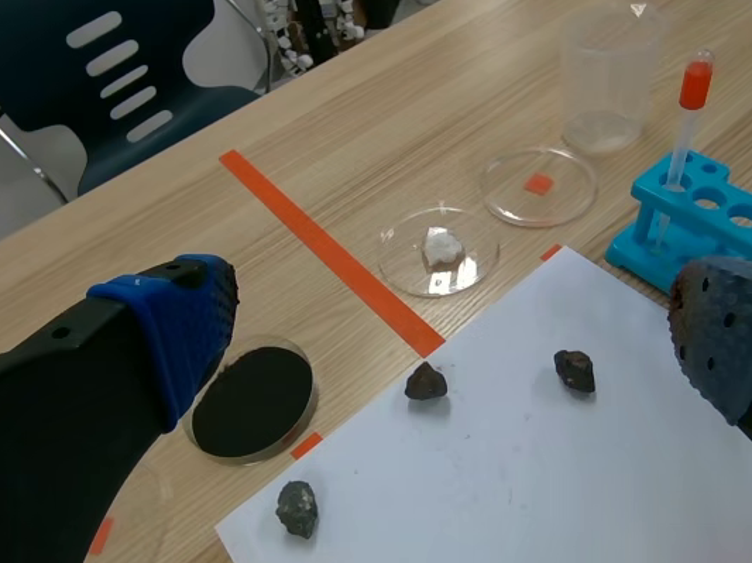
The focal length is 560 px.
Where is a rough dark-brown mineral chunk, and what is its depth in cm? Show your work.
Position in the image: (425, 384)
Edges: (407, 381), (445, 381)
Apparent span = 445 − 407 = 38 px
Actual span ≈ 2.3 cm
Depth = focal length × actual span / apparent span = 560 × 2.3 / 38 = 33.9 cm
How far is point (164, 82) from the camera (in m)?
1.196
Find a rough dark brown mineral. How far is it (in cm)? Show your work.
Position in the image: (296, 507)
Edges: (297, 481), (297, 535)
Apparent span = 535 − 481 = 54 px
Actual span ≈ 2.7 cm
Depth = focal length × actual span / apparent span = 560 × 2.7 / 54 = 28.0 cm
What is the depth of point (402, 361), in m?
0.365
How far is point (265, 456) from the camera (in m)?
0.337
